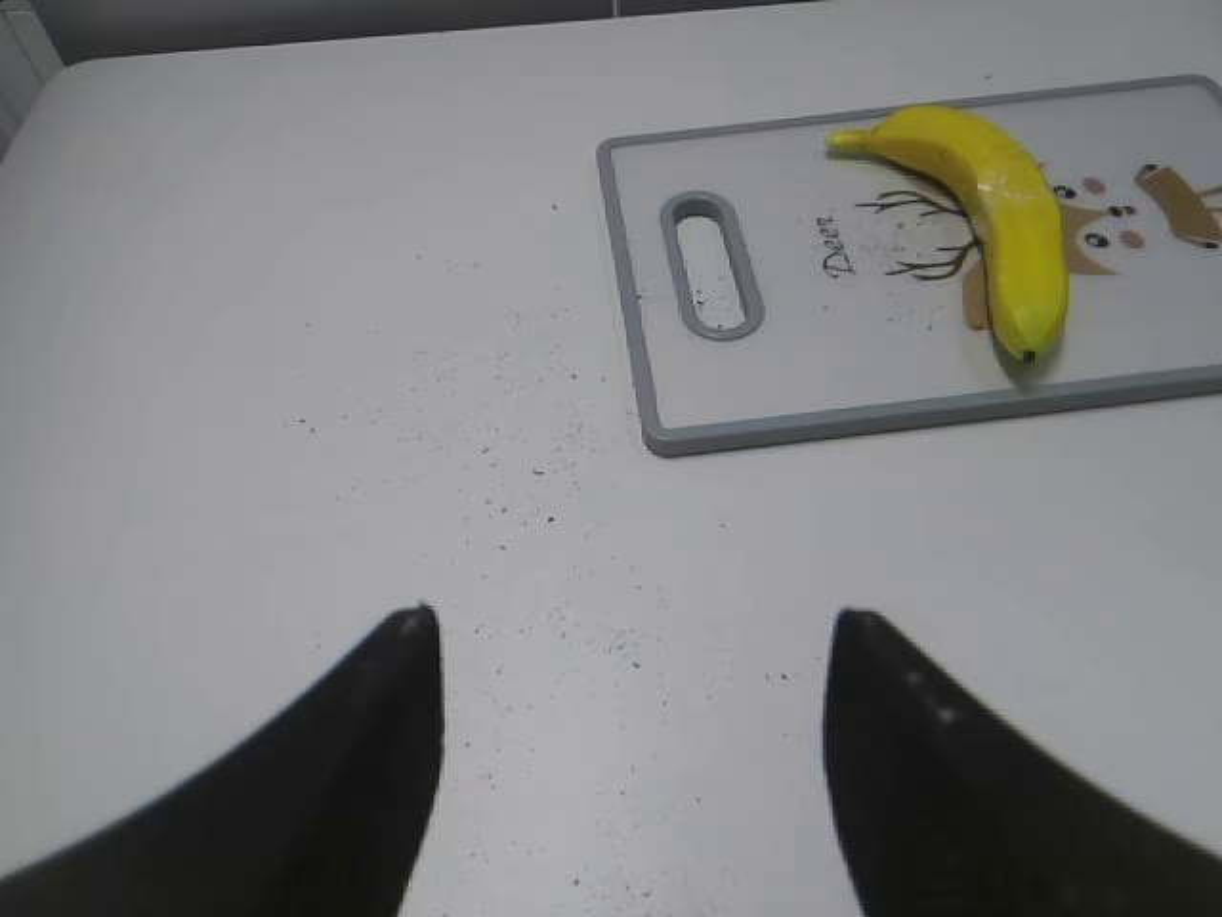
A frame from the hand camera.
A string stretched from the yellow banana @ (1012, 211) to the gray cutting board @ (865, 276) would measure 0.072 metres.
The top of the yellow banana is 0.040 metres above the table.
